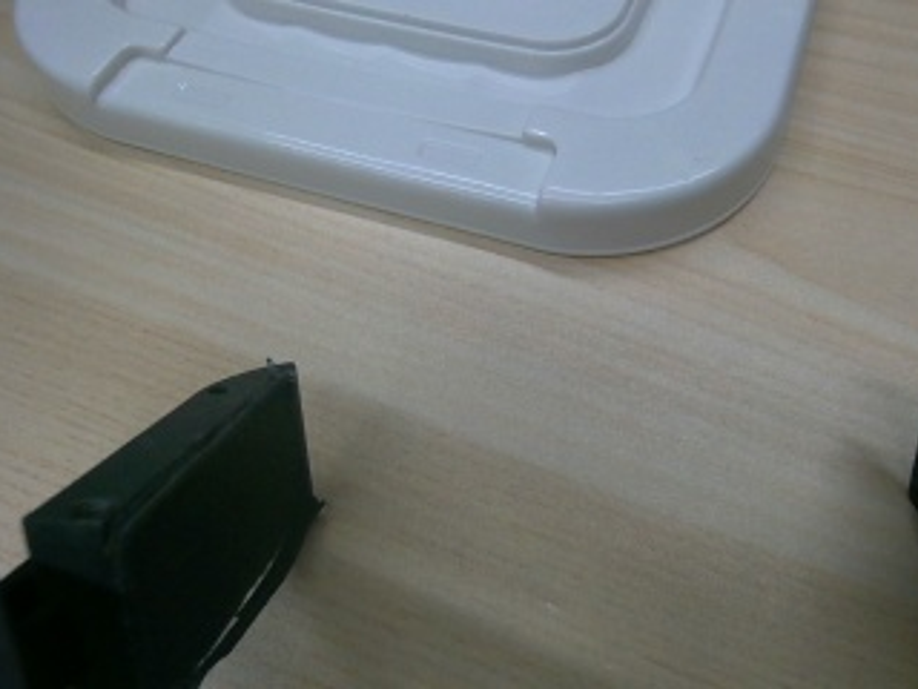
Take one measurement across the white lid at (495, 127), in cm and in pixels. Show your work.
Physical span ≈ 13.9 cm
Endpoints: (90, 127), (781, 127)
Apparent span = 781 - 90 = 691 px
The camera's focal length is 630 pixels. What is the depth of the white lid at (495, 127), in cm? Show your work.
Depth = focal length · physical span / apparent span = 630 · 13.9 / 691 = 12.7 cm
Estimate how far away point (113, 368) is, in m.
0.11
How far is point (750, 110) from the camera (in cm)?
11.8
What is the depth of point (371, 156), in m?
0.12
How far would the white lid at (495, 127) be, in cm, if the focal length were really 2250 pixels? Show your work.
Depth = focal length · physical span / apparent span = 2250 · 13.9 / 691 = 45.3 cm
